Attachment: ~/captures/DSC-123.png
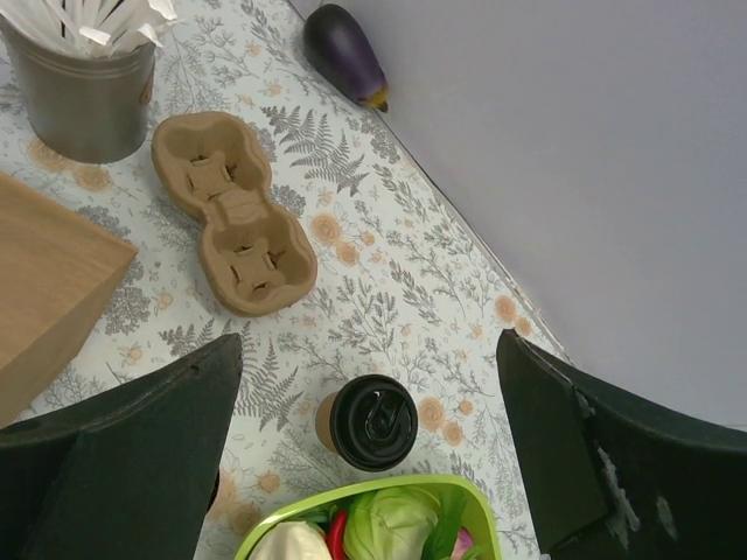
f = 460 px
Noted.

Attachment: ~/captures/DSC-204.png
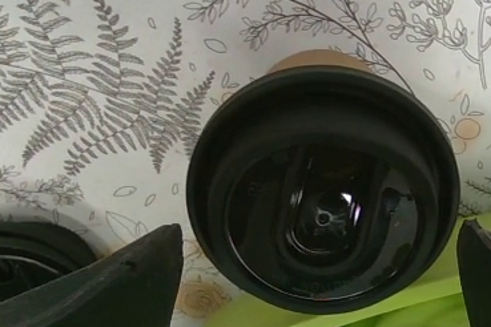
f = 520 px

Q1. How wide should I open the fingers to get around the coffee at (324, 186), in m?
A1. 0.084 m

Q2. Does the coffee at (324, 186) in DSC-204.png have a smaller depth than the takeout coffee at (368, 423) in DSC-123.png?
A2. yep

